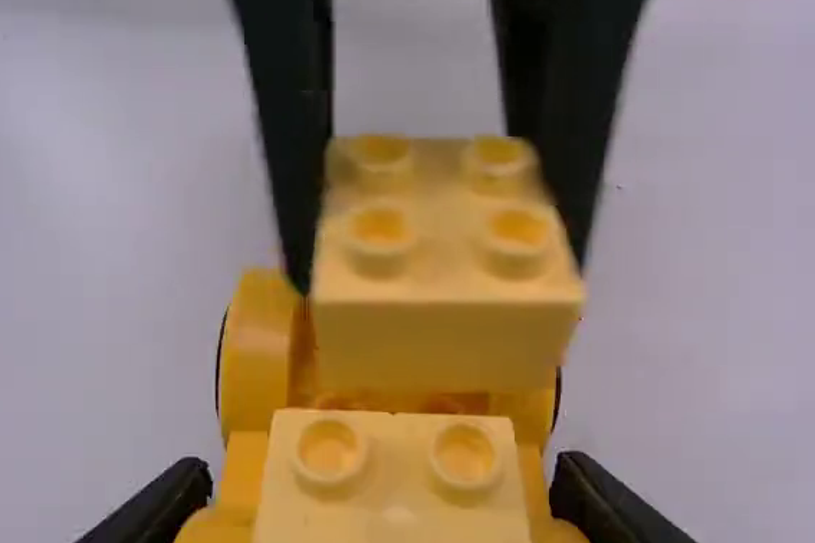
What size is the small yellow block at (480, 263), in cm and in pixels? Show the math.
Physical size ≈ 3.4 cm
Edges: (314, 262), (575, 265)
Size in the image = sqrt((575 - 314)^2 + (265 - 262)^2) = 261 px
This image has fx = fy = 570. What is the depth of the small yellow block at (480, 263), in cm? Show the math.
Depth = focal length * physical size / size in the image = 570 * 3.4 / 261 = 7.4 cm
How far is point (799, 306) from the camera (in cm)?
14.7
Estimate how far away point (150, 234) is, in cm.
15.4
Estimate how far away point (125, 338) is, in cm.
13.0
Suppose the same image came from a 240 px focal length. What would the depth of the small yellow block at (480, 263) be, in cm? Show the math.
Depth = focal length * physical size / size in the image = 240 * 3.4 / 261 = 3.1 cm
